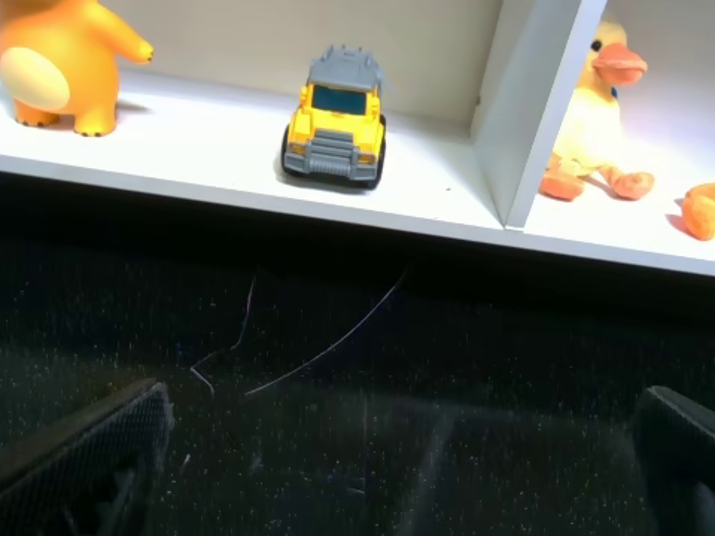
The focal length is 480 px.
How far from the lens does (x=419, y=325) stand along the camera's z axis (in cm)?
35.5

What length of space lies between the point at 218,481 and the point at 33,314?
174 mm

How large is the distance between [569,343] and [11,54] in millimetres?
419

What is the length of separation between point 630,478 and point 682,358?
0.147 m

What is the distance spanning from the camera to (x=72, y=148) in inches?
11.78

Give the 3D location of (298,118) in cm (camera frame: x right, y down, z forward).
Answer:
(-3.5, -8.9, 28.8)

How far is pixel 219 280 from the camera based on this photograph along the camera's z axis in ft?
1.199

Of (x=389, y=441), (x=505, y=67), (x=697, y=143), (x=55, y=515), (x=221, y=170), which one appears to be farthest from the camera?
(x=697, y=143)

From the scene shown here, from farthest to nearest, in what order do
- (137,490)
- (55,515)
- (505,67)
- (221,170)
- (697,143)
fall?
(697,143) > (505,67) > (221,170) > (137,490) > (55,515)

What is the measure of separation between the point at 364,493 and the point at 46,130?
29.7cm

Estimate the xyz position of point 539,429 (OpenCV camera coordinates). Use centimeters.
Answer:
(11.2, 9.9, 29.0)

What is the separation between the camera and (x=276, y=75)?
1.431ft

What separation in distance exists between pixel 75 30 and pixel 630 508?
41.8 centimetres

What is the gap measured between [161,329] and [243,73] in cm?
24.8

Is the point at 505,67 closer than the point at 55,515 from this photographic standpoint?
No

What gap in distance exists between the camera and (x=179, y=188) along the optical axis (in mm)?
286

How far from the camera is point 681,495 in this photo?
81 millimetres

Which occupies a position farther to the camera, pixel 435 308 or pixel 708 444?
pixel 435 308

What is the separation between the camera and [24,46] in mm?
290

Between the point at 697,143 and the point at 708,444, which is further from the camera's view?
the point at 697,143

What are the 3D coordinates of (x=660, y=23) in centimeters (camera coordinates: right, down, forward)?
(23.5, -19.0, 36.4)

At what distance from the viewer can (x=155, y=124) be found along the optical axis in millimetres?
348

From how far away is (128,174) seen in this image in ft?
0.929
